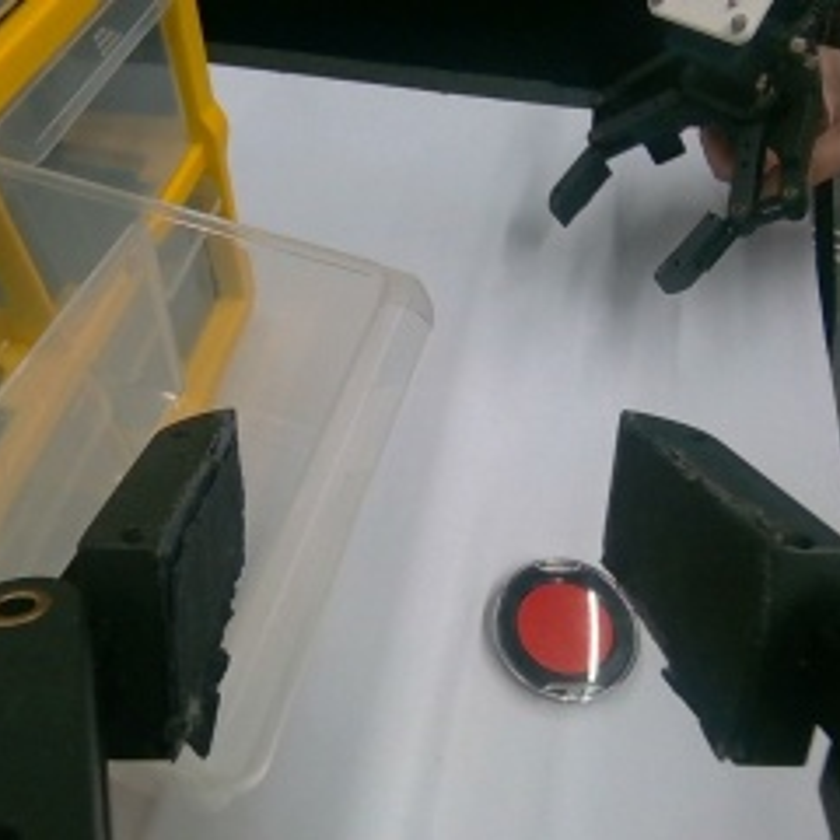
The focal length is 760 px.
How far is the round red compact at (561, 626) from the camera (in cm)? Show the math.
Real size ≈ 5.8 cm
Edges: (523, 572), (606, 689)
Size in pixels = √((606 − 523)² + (689 − 572)²) = 143 px
Depth = focal length × real size / size in pixels = 760 × 5.8 / 143 = 30.8 cm
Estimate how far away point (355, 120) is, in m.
0.534
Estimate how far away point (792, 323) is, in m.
0.427
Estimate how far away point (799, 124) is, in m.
0.348
